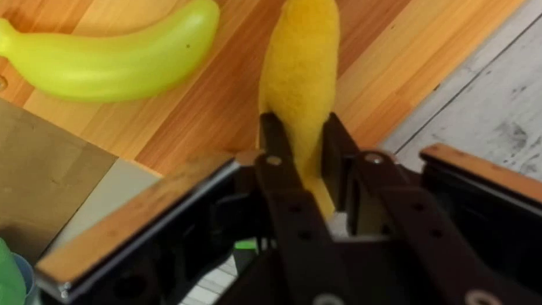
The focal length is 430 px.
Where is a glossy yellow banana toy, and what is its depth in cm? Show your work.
Location: (122, 67)
Endpoints: (12, 64), (211, 44)
Apparent size = √((211 - 12)² + (64 - 44)²) = 200 px
Physical size ≈ 8.3 cm
Distance from the camera = focal length · physical size / apparent size = 430 · 8.3 / 200 = 17.8 cm
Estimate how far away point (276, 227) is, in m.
0.090
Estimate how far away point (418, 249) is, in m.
0.082
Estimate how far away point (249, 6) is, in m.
0.201
